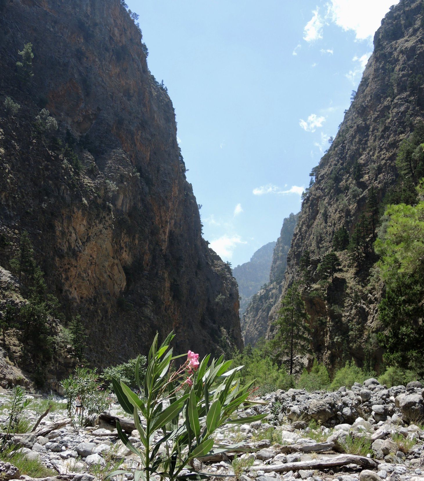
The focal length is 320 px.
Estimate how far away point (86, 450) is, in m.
4.00
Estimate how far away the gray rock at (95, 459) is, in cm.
368.2
